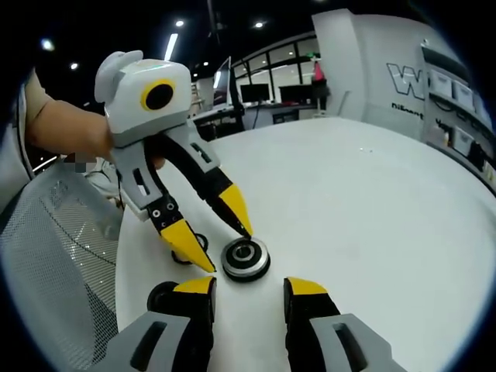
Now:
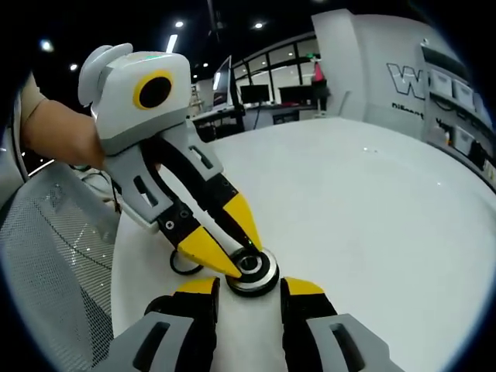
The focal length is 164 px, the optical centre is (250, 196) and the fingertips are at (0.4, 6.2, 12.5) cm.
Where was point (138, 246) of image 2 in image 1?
[141, 241]
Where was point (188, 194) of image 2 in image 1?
[188, 185]
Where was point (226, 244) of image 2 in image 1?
[222, 233]
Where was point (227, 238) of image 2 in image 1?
[223, 225]
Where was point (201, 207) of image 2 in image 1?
[200, 196]
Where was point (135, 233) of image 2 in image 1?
[137, 228]
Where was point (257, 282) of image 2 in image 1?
[250, 268]
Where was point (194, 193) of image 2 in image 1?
[194, 183]
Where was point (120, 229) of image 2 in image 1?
[124, 225]
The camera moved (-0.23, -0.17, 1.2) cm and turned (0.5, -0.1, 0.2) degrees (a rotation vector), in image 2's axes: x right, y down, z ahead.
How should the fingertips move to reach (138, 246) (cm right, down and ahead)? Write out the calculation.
Same point in image 1: (141, 241)
Lens distortion: too large to triangulate
Estimated depth ~ 17.1 cm
Right of the camera ~ -14.6 cm
Down from the camera ~ 6.6 cm
Offset = (right, down, depth) - fingertips = (-14.6, 6.6, 17.1) - (0.4, 6.2, 12.5) = (-15.0, 0.4, 4.6) cm
Would the fingertips close on that exact spot? no
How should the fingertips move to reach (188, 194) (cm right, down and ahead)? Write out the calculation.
Same point in image 1: (188, 185)
Lens distortion: small
Without the rotation = (188, 185) rotated by (-0.5, 0.1, -0.2) degrees = (188, 187)
Disparity in y = 187 - 194 = -7 px, too small to triangulate
Estimated depth ~ 26.3 cm
Right of the camera ~ -10.3 cm
Down from the camera ~ -0.3 cm
Offset = (right, down, depth) - fingertips = (-10.3, -0.3, 26.3) - (0.4, 6.2, 12.5) = (-10.7, -6.5, 13.8) cm
Would the fingertips close on that exact spot? no
